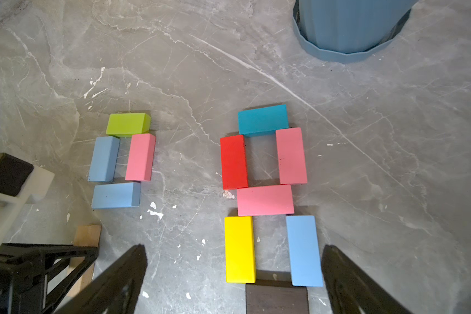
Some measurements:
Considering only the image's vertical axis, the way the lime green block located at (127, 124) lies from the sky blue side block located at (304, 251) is up.
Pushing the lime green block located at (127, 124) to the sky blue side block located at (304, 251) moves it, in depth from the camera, closer
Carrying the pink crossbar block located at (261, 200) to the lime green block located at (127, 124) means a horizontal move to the left in the frame.
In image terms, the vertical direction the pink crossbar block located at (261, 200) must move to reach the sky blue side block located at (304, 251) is down.
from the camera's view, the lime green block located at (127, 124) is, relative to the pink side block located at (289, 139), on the left.
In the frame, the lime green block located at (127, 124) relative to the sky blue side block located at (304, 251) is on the left.
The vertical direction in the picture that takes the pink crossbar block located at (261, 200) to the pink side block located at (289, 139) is up.
